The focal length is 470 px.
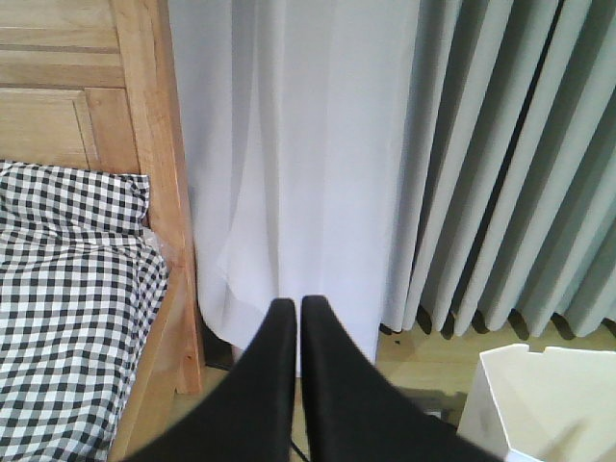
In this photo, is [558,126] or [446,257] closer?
[558,126]

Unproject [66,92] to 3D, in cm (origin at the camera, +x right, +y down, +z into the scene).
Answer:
(-35.8, -18.2, 74.6)

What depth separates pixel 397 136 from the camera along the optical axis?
0.879 meters

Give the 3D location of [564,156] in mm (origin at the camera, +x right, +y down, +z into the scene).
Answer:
(567, -115, 1024)

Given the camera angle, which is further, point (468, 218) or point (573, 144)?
point (468, 218)

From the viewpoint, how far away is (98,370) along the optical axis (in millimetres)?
588

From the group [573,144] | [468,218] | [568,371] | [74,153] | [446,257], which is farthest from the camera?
[446,257]

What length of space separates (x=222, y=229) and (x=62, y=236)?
1.003ft

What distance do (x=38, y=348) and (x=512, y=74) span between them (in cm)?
91.9

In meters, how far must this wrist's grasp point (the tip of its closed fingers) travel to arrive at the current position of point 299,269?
0.859

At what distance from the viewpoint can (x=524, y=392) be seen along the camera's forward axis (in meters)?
0.753

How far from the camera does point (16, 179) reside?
2.522ft

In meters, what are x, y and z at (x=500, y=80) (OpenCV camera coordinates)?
(0.406, -0.261, 0.966)

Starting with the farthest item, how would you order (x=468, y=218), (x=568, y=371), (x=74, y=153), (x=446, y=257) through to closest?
(x=446, y=257), (x=468, y=218), (x=74, y=153), (x=568, y=371)

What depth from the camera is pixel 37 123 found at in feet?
2.540

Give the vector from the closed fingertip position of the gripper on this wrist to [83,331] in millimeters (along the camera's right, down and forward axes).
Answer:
(-277, 126, 498)

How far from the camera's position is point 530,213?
111.8cm

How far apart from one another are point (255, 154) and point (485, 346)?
2.867ft

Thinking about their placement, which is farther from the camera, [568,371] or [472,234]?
[472,234]

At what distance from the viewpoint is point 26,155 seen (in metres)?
0.802

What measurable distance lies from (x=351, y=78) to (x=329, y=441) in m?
0.821

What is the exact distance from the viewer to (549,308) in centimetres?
126.2

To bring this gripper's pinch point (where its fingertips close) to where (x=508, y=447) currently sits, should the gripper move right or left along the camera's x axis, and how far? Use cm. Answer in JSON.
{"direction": "right", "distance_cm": 25.5}

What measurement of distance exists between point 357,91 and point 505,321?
922 mm

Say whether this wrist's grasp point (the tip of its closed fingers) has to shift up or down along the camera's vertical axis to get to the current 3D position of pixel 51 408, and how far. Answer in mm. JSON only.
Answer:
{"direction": "down", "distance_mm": 194}

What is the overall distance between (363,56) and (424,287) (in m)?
0.723

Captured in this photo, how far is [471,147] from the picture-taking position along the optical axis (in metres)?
1.064
